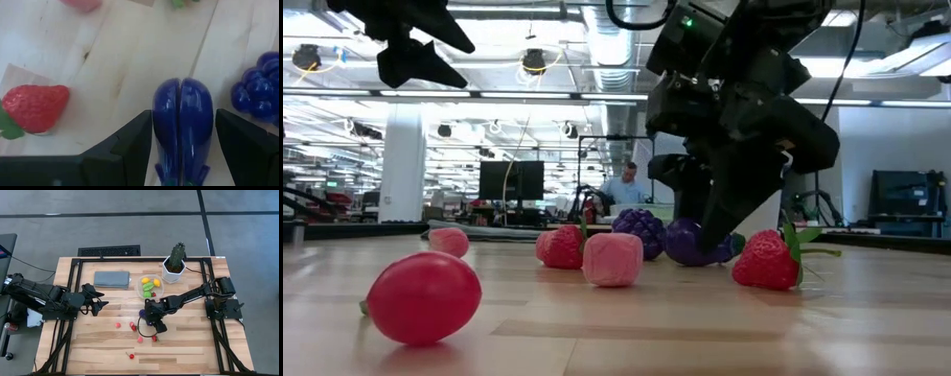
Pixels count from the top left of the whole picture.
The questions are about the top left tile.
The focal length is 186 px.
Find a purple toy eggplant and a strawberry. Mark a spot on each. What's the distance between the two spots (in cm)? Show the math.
Purple toy eggplant: pixel (182, 122), depth ≈ 9.3 cm
Strawberry: pixel (33, 107), depth ≈ 10.7 cm
Gap across the image ≈ 8.6 cm
Depth gap = 10.7 - 9.3 = 1.4 cm
Total distance = √(gap across the image² + depth gap²) = √(8.6² + 1.4²) = 8.7 cm
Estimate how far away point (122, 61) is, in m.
0.131
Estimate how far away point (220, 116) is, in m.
0.098
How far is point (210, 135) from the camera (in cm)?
10.0
